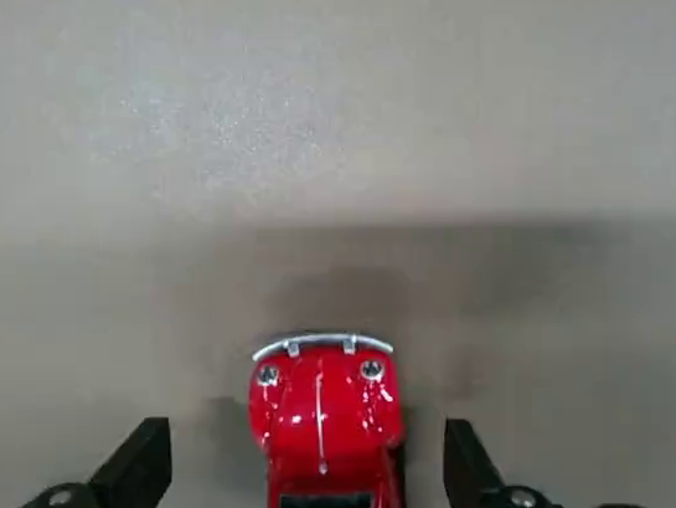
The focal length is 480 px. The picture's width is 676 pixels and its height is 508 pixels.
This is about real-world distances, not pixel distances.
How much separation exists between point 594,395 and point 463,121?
96 mm

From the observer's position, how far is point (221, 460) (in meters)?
0.163

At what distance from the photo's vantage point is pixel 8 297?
161mm

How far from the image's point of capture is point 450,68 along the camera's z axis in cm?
14.2

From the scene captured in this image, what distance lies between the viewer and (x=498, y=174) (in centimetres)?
14.5

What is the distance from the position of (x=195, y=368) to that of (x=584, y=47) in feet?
0.508

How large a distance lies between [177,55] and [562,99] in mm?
115

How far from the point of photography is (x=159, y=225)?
0.507 ft

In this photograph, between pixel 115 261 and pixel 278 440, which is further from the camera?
pixel 115 261

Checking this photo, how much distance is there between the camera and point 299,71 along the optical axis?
0.477ft

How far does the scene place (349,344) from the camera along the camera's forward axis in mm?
142

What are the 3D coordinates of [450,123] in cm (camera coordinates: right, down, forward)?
(3.3, -3.9, 14.4)

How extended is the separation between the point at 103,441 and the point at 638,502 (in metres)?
0.182

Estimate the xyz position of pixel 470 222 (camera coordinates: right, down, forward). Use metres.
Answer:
(0.040, -0.009, 0.147)

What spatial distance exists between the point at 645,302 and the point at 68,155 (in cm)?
18.6

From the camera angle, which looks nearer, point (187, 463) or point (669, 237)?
point (669, 237)

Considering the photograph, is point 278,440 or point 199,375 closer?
point 278,440

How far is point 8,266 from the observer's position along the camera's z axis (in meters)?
0.160

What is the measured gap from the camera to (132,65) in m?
0.149

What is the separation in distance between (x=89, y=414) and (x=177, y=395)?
0.110ft

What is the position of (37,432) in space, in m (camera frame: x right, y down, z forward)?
(-0.107, 0.064, 0.167)
